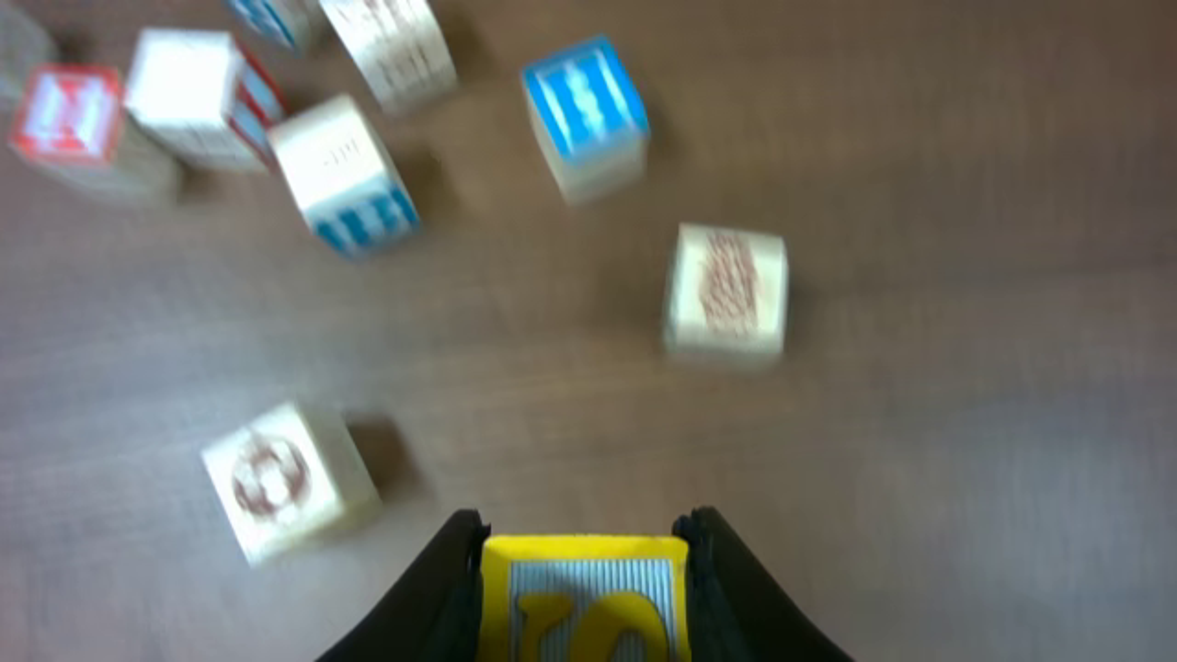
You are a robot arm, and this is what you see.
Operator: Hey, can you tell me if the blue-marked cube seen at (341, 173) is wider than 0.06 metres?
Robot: No.
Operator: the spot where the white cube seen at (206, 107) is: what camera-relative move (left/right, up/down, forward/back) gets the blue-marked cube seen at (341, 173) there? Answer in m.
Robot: Left: 0.046 metres, up: 0.023 metres, forward: 0.007 metres.
